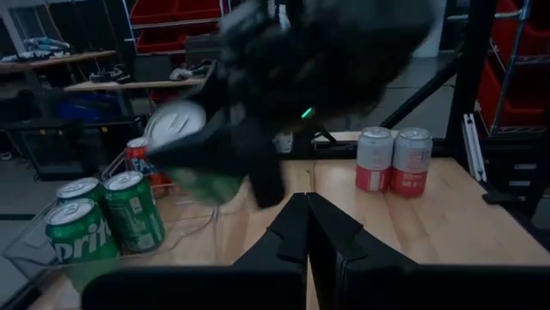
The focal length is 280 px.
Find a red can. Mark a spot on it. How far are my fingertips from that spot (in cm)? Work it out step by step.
Where the fingertips would meet: pixel (302, 207), depth ~ 11.0 cm
Red can: pixel (134, 151), depth ~ 56.3 cm
Forward = object depth - fingertip depth = 56.3 - 11.0 = 45.3 cm
Right of the fingertips ~ -29.9 cm
Down from the fingertips ~ -3.4 cm
Total distance = sqrt(forward**2 + right**2 + down**2) = sqrt(45.3**2 + (-29.9)**2 + (-3.4)**2) = 54.4 cm
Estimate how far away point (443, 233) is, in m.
0.45
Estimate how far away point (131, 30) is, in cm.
352.1
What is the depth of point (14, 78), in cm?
340.0
